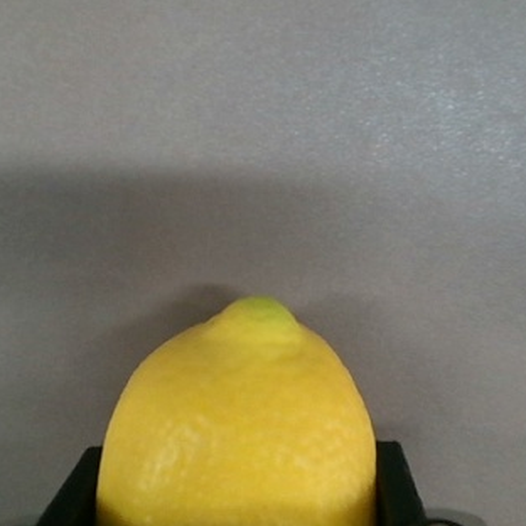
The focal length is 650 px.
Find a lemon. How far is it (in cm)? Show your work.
Position in the image: (238, 469)
Edge pixels: (101, 466), (373, 466)
Apparent span = 373 - 101 = 272 px
True span ≈ 5.6 cm
Depth = focal length * true span / apparent span = 650 * 5.6 / 272 = 13.4 cm
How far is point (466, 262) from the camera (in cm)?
16.6
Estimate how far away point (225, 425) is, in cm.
12.6
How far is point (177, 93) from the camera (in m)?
0.160
